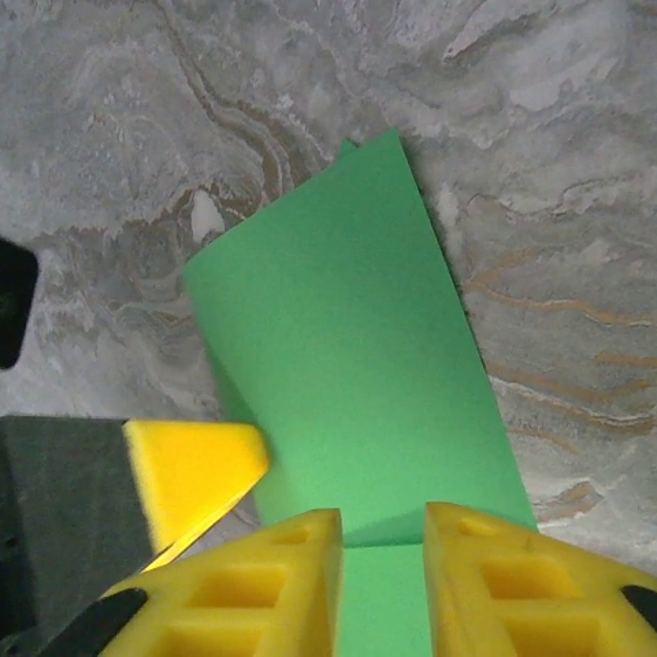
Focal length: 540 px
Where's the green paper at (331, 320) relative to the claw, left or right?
left
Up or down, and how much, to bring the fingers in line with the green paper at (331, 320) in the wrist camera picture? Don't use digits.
up by one centimetre
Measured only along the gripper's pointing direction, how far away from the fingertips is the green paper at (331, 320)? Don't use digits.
seven centimetres
